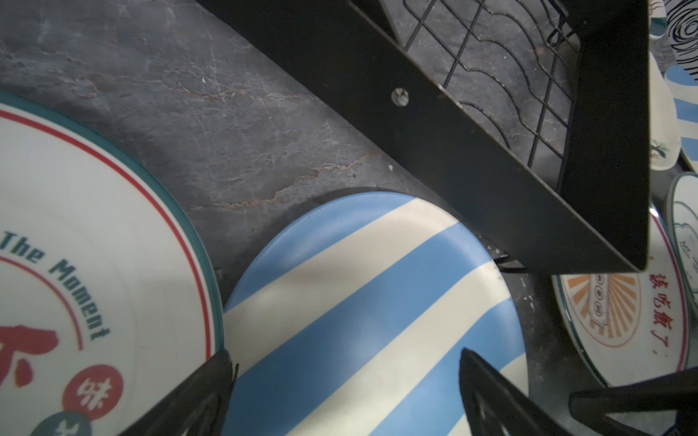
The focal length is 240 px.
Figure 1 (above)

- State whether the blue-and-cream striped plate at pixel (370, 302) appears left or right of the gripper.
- right
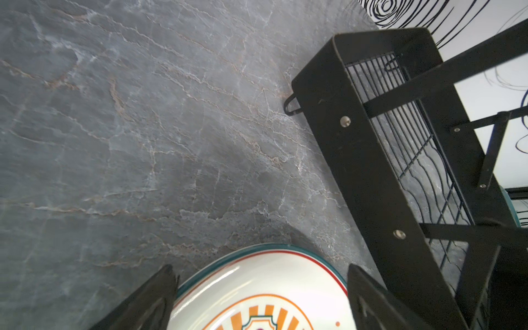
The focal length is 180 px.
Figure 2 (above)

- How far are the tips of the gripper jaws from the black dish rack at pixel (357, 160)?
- roughly 11.2 centimeters
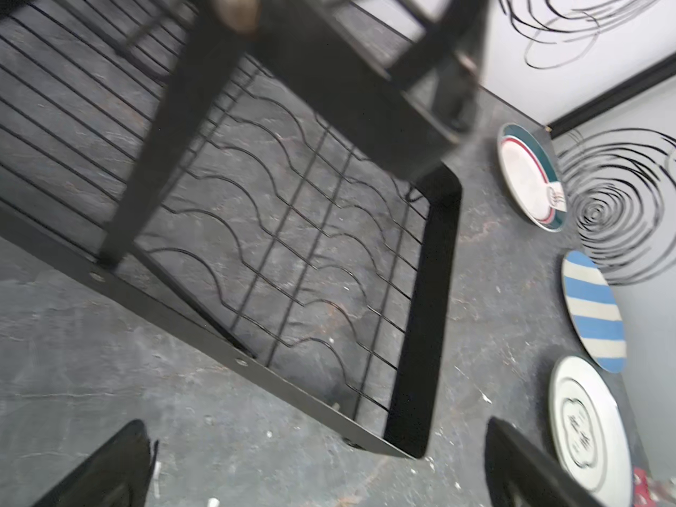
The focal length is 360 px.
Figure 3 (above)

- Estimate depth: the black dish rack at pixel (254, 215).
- roughly 33.1 centimeters
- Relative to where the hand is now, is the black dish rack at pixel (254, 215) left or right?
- left
